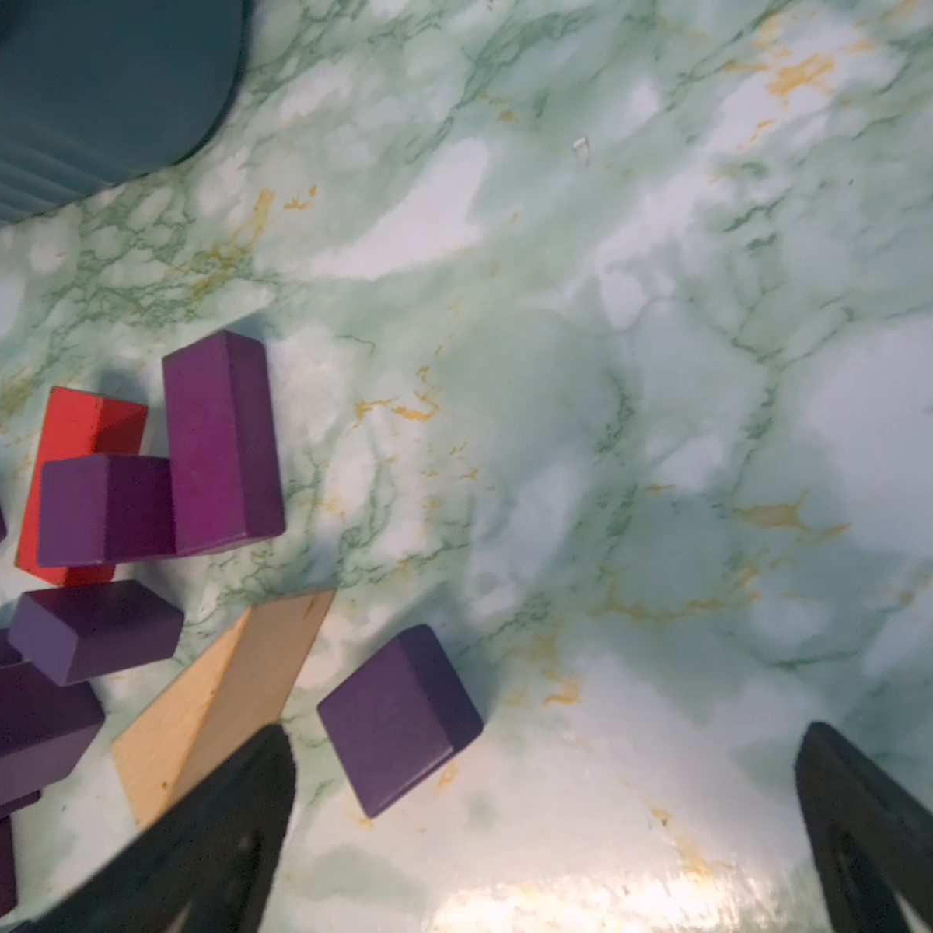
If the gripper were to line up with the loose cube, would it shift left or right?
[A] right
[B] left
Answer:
B
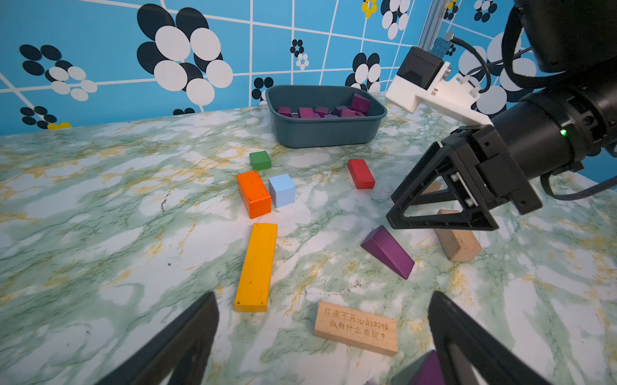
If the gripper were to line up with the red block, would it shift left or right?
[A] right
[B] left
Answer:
A
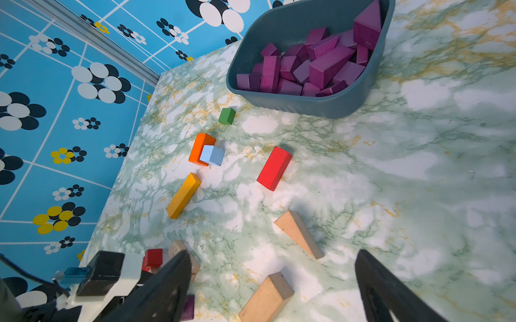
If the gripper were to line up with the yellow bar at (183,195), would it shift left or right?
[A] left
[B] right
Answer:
A
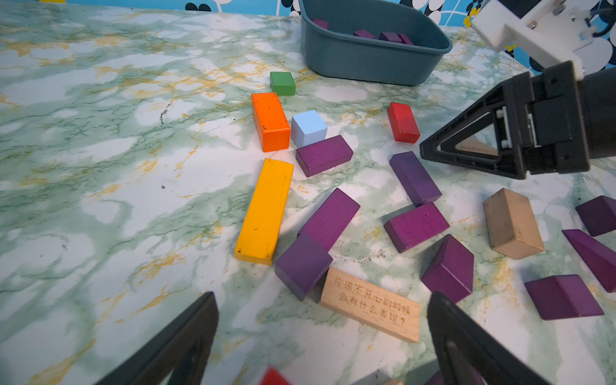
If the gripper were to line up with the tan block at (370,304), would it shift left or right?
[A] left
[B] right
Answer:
B
